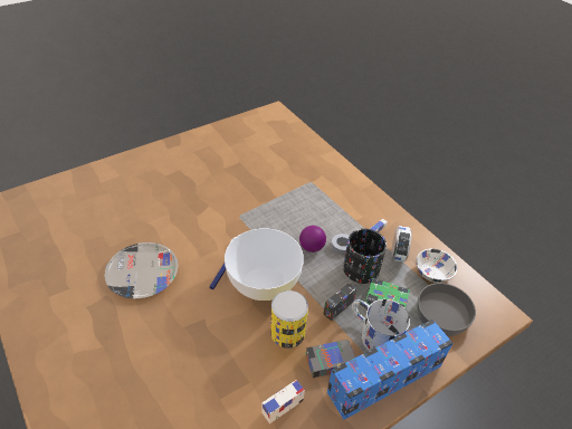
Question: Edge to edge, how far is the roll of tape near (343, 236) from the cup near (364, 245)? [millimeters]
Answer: 10

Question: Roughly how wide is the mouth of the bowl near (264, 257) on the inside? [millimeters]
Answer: 172

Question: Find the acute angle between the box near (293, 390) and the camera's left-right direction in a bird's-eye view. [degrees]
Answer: 36

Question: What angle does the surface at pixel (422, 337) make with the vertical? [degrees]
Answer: 90

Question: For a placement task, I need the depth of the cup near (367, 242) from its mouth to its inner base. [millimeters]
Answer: 93

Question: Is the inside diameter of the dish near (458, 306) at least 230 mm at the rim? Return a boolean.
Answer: false

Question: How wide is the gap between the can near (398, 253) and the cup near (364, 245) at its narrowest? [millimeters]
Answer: 28

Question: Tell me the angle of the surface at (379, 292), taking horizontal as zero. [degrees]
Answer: 0

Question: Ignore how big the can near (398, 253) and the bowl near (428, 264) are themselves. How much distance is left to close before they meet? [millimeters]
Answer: 21

